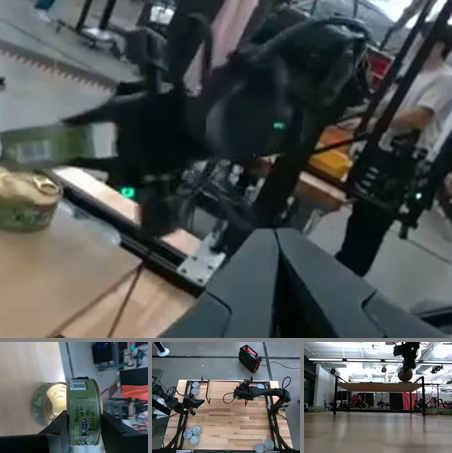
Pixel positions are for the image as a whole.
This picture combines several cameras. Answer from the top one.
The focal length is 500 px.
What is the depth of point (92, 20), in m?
5.249
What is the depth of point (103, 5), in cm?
521.1
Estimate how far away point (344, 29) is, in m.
0.409
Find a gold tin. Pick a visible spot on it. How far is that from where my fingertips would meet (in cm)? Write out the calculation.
Where the fingertips would meet: pixel (280, 254), depth ≈ 11.0 cm
Gold tin: pixel (16, 194), depth ≈ 46.6 cm
Forward = object depth - fingertip depth = 46.6 - 11.0 = 35.6 cm
Right of the fingertips ≈ -21.5 cm
Down from the fingertips ≈ 0.7 cm
Total distance = sqrt(forward^2 + right^2 + down^2) = sqrt(35.6^2 + (-21.5)^2 + 0.7^2) = 41.6 cm
